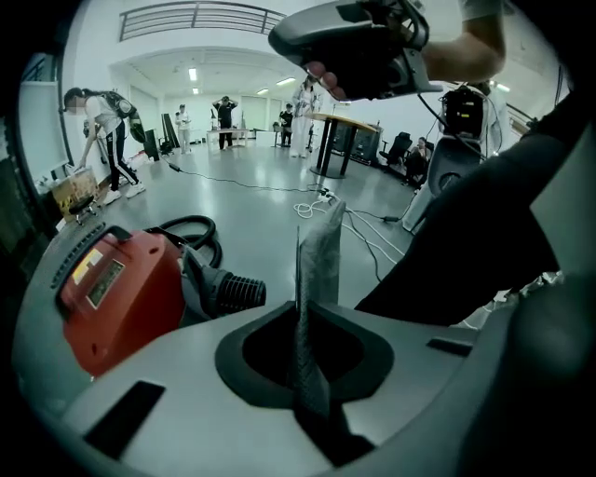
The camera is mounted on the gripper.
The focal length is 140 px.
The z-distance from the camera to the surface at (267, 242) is 0.76 meters.
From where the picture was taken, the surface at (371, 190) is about 1.76 meters away.
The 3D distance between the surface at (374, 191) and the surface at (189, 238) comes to 2.08 meters.
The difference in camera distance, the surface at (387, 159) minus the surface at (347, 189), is 1.47 meters.
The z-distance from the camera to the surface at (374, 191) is 1.76 meters.
